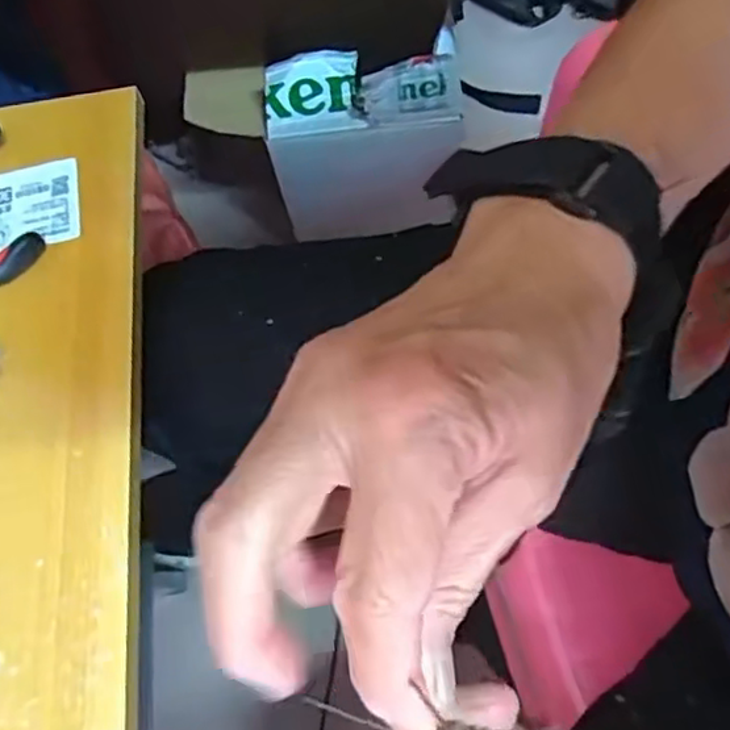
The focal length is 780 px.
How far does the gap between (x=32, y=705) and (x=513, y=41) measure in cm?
96.0

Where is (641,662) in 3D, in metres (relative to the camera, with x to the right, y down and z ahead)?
(0.144, 0.155, 0.441)

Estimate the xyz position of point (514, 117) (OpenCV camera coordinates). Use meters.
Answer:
(0.185, -0.309, 0.962)

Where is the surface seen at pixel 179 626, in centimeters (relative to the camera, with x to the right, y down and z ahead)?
(-18.3, 25.3, 77.5)

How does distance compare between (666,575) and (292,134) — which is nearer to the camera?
(666,575)

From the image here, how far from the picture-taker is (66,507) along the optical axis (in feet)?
1.046

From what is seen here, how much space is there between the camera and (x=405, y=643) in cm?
17.7

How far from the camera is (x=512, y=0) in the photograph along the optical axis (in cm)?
102.8

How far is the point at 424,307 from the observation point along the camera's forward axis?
0.638ft

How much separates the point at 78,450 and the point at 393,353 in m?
0.201

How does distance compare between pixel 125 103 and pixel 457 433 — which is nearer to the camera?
pixel 457 433

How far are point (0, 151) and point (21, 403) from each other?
14.3cm

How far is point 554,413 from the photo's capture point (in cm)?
18.9

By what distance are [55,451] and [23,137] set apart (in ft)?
0.576

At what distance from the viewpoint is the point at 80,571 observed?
0.307 meters

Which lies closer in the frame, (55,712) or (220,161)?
(55,712)

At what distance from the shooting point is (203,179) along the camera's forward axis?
38.50 inches

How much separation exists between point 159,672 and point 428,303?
67.5 centimetres

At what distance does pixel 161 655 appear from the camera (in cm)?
76.1

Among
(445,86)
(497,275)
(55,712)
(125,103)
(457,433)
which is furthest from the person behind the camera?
(445,86)

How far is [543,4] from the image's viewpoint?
40.22 inches

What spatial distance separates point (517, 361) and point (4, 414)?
244 mm

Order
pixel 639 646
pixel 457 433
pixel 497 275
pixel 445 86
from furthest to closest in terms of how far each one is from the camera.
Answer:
pixel 445 86 > pixel 639 646 > pixel 497 275 > pixel 457 433
